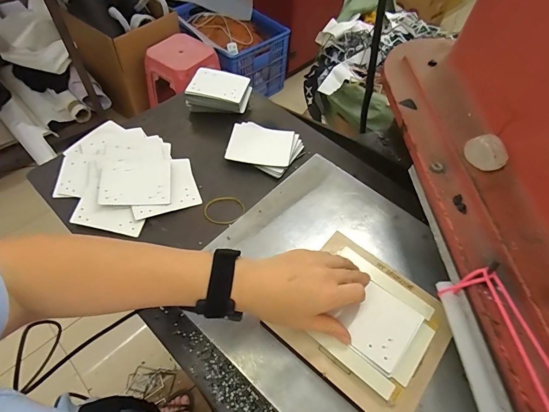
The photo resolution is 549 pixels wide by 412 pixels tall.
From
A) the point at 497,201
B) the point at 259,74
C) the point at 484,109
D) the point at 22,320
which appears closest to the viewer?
the point at 22,320

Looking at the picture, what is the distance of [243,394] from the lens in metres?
0.384

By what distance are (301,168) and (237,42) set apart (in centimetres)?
169.2

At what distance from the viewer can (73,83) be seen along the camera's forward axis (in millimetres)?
1720

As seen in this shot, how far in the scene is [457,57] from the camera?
1.669 feet

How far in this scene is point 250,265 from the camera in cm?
33.8

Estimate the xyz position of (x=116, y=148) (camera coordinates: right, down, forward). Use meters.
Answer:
(-0.259, -0.094, 0.559)

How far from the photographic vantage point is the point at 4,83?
181.4 centimetres

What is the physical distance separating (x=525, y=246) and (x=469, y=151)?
0.129 m

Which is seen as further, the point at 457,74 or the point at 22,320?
the point at 457,74

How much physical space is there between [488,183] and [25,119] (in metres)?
1.810

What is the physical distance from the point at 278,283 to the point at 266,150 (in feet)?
1.014

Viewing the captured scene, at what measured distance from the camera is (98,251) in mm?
309

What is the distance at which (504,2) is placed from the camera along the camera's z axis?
0.445 m

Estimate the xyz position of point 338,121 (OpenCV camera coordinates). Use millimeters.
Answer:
(244, -322, 1303)

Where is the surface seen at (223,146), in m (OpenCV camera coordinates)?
(-0.088, -0.103, 0.587)

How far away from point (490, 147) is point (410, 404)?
29.8cm

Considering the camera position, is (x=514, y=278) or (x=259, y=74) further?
(x=259, y=74)

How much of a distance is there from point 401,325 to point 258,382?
0.170 m

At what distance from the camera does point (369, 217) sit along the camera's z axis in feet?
1.655

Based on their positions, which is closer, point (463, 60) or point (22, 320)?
point (22, 320)

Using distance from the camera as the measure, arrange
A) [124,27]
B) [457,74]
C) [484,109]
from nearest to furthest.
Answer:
[484,109] → [457,74] → [124,27]

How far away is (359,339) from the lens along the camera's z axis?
14.70 inches
